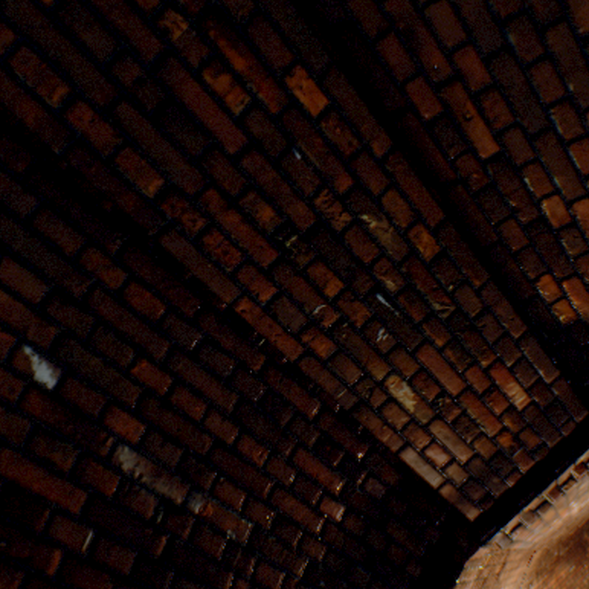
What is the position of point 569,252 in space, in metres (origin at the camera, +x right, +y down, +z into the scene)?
(1.18, -0.18, 2.07)

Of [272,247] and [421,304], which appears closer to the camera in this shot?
[272,247]

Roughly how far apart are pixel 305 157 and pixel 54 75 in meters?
0.76

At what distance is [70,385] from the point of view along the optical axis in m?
1.63

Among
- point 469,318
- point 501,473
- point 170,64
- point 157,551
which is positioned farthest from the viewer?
point 501,473

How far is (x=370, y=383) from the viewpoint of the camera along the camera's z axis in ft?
6.58

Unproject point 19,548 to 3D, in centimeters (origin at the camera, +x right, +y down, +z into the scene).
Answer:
(-85, 78, 154)

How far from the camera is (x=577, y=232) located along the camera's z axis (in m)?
2.02

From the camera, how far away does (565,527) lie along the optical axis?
5.35 metres

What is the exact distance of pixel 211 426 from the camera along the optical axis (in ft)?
6.19

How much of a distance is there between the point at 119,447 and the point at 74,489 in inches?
7.2

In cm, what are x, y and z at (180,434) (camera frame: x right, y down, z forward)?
(-42, 52, 183)

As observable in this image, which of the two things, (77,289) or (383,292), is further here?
(383,292)

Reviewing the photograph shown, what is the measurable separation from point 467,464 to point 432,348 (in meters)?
0.70

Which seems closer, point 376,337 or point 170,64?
point 170,64

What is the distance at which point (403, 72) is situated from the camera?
1.66m

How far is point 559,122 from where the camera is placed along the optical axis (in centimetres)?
176

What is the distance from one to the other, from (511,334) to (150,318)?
151 centimetres

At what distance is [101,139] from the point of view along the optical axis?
1432 mm

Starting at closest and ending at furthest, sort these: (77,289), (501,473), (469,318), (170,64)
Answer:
1. (170,64)
2. (77,289)
3. (469,318)
4. (501,473)

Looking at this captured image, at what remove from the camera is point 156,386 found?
1768 millimetres

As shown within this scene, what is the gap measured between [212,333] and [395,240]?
764 mm

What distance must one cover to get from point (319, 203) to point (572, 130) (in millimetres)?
995
